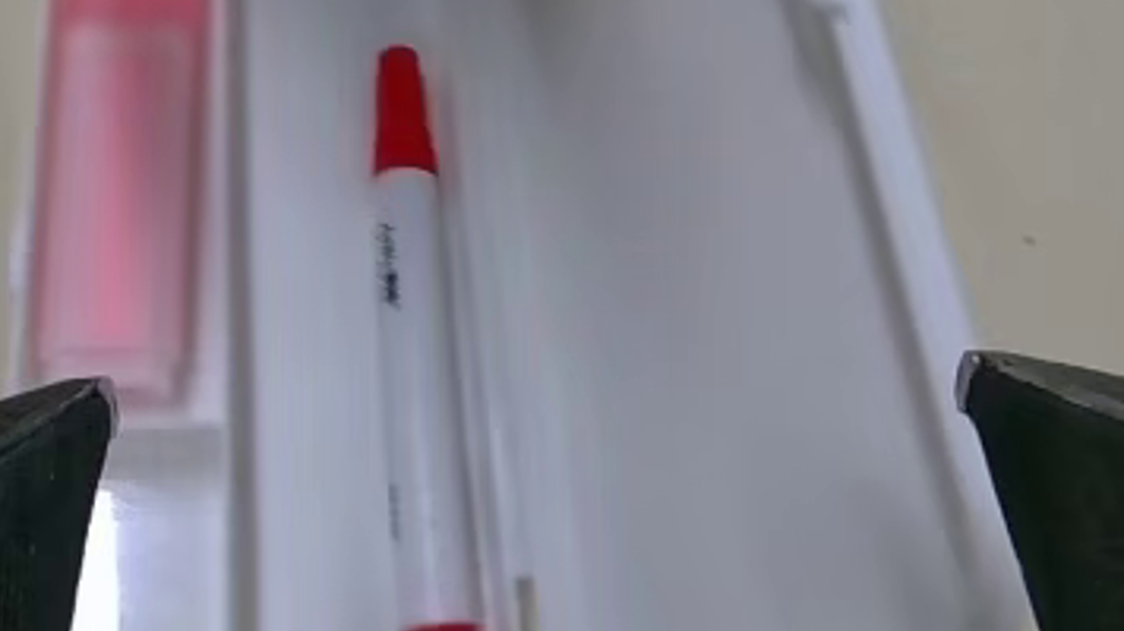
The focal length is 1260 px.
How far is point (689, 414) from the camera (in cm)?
19.1
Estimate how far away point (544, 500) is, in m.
0.218
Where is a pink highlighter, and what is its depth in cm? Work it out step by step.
Location: (118, 184)
Edge pixels: (41, 133), (208, 143)
Span in the image = √((208 - 41)² + (143 - 133)²) = 167 px
Real span ≈ 3.4 cm
Depth = focal length × real span / span in the image = 1260 × 3.4 / 167 = 25.7 cm
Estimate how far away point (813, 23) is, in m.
0.173
